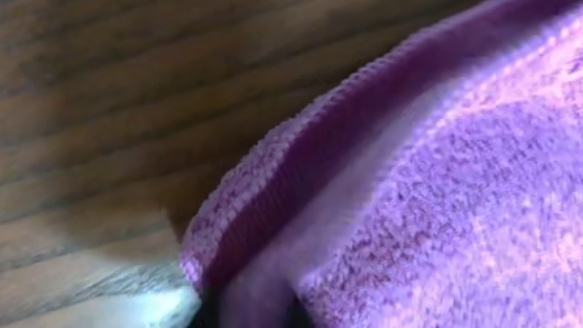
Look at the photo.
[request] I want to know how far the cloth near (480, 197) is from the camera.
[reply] Roughly 12.0 centimetres from the viewpoint.
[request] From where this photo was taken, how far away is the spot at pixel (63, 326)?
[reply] About 11.7 centimetres from the camera.
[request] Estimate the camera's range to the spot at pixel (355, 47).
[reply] 11.7 centimetres or so.
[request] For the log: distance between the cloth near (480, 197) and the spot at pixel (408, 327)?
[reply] Looks like 4.1 centimetres.
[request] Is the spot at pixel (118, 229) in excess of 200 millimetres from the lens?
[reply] nope
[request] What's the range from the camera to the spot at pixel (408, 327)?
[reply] Close to 12.4 centimetres.
